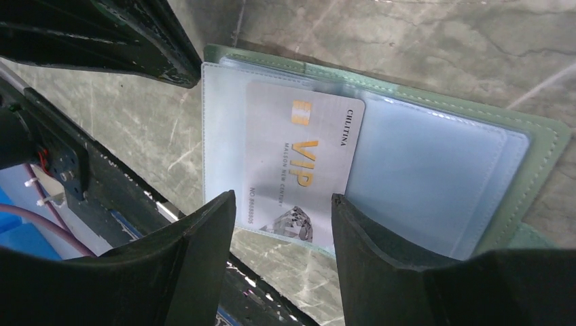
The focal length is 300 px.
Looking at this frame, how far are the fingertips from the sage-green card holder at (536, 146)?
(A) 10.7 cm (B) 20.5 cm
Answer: (A) 10.7 cm
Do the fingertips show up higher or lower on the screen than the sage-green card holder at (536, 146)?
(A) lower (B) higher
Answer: (A) lower
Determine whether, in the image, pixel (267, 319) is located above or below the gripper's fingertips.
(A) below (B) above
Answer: (A) below
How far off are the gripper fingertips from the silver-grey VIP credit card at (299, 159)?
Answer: 2.1 cm.
